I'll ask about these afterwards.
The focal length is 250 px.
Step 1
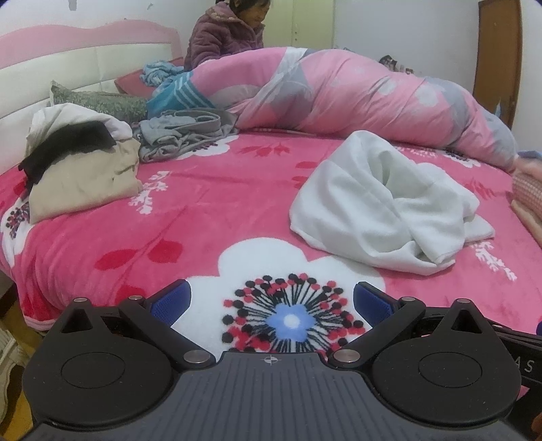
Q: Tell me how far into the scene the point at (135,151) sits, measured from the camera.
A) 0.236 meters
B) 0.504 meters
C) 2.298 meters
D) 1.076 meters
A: B)
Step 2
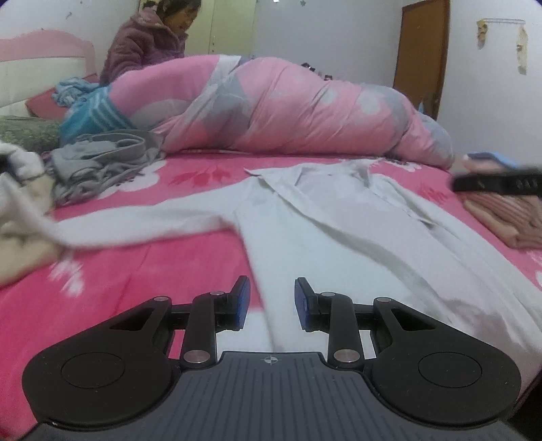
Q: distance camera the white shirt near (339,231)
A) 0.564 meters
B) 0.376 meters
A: B)
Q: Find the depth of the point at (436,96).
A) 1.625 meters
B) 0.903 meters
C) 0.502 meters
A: A)
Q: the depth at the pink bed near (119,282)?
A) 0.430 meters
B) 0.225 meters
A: B)
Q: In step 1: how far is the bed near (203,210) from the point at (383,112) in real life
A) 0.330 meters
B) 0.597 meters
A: B)
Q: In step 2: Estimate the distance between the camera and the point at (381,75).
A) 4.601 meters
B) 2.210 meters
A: B)
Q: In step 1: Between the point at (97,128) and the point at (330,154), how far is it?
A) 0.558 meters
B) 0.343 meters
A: A)
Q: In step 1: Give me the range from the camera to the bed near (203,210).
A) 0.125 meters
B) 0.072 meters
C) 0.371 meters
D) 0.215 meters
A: C)
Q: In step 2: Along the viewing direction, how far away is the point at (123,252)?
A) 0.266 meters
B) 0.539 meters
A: A)
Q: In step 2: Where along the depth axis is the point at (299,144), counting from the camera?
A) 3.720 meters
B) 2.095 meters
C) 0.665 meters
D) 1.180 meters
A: C)
